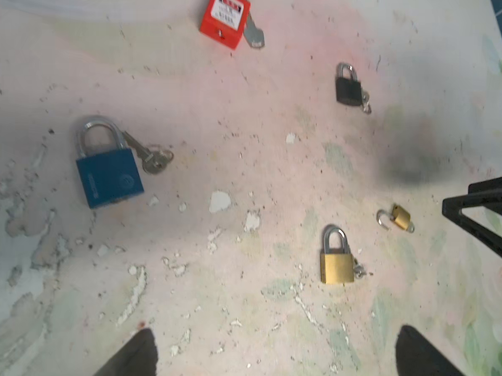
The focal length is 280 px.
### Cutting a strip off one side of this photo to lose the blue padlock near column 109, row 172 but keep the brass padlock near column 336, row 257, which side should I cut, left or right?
left

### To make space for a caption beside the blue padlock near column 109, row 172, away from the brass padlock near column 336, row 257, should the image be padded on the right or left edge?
left

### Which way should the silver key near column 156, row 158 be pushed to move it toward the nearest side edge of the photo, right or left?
left

